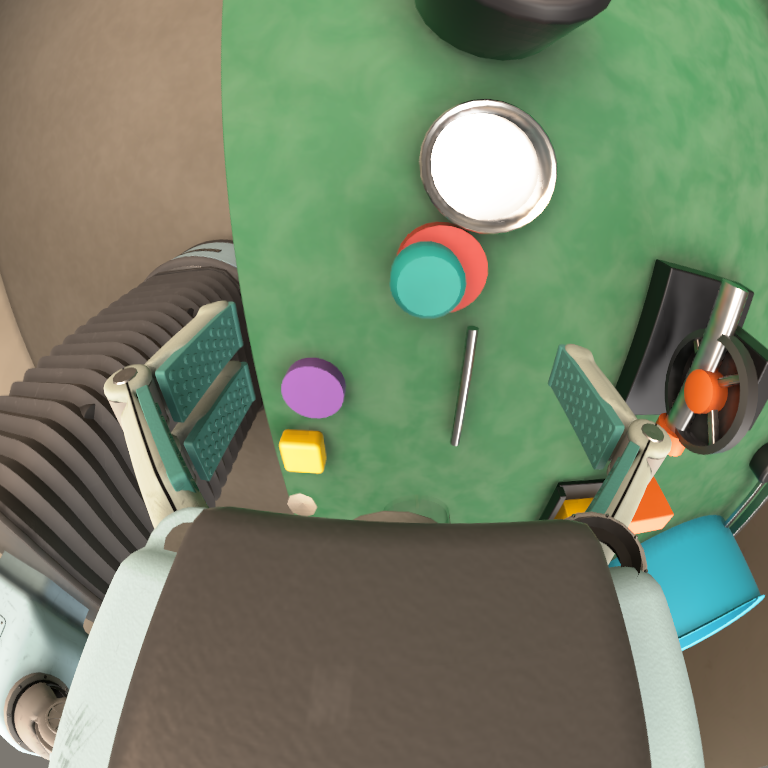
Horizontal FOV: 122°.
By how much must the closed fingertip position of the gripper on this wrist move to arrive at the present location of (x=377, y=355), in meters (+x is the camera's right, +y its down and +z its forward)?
(-0.012, -0.015, 0.190)

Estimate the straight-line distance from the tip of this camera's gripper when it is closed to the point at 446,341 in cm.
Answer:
18.8

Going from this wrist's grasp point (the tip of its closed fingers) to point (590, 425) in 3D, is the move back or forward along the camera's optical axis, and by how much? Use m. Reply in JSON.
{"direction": "back", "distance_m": 0.032}

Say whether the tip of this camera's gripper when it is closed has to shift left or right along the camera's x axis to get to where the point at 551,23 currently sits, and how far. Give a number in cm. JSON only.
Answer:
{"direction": "right", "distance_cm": 7.8}

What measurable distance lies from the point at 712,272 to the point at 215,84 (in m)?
1.148

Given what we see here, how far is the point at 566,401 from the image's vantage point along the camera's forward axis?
11.8cm

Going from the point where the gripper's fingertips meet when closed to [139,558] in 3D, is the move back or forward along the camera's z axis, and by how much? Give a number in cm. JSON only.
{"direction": "back", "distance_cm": 9.4}

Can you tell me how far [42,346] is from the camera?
117.9 cm

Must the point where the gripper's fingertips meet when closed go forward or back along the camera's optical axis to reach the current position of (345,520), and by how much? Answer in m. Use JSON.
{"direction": "back", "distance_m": 0.109}

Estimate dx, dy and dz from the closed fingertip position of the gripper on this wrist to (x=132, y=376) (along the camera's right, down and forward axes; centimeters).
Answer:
(-7.2, 0.8, -5.3)

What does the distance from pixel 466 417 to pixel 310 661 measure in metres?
0.356

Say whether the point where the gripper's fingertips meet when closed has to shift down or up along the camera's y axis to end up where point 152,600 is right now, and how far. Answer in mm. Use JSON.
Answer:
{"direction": "down", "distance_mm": 38}

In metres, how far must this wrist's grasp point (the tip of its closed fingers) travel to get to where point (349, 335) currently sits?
0.186

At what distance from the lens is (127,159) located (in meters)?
0.771

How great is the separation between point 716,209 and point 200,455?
43.2 cm

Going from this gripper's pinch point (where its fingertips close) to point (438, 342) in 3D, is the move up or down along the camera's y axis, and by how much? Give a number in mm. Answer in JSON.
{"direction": "up", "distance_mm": 26}

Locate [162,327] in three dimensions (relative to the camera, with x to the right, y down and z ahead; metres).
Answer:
(-0.381, -0.097, 0.534)

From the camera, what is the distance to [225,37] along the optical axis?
0.163 meters

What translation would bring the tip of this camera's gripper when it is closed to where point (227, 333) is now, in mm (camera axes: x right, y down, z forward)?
(-60, -7, -15)

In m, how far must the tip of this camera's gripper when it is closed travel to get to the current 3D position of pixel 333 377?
0.194
